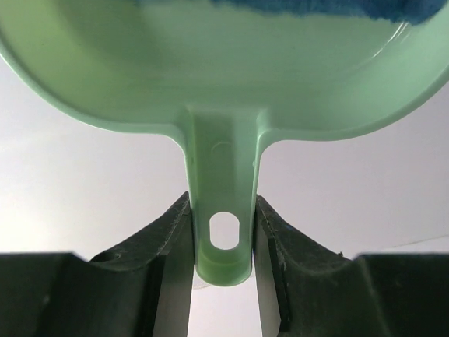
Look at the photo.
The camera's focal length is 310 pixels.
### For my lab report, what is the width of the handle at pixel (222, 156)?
Approximately 2.5 cm

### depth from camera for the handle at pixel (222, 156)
Approximately 11.0 cm

